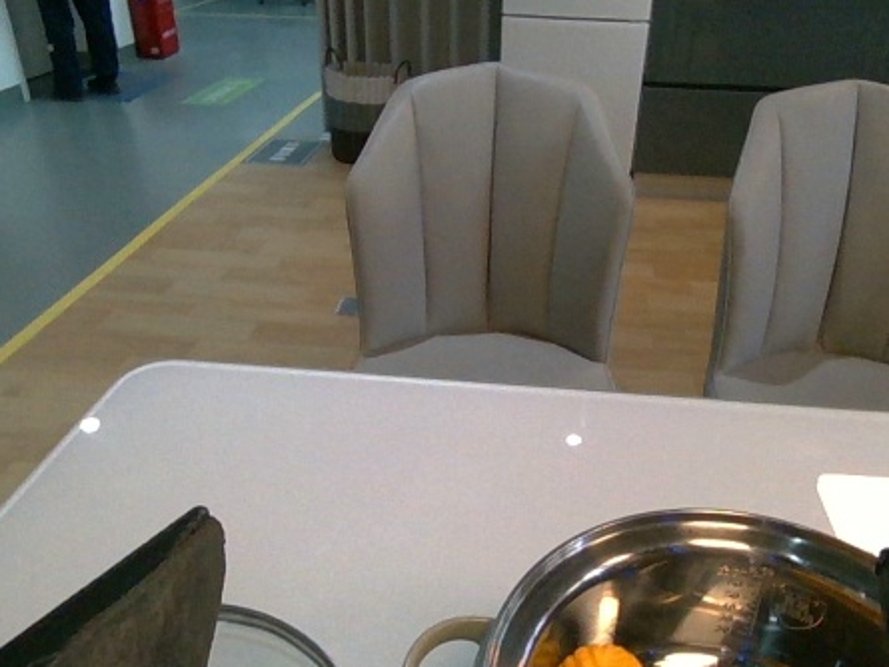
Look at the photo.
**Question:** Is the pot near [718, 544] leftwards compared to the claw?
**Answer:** No

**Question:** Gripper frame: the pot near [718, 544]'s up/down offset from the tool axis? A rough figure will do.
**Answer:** Down by 212 mm

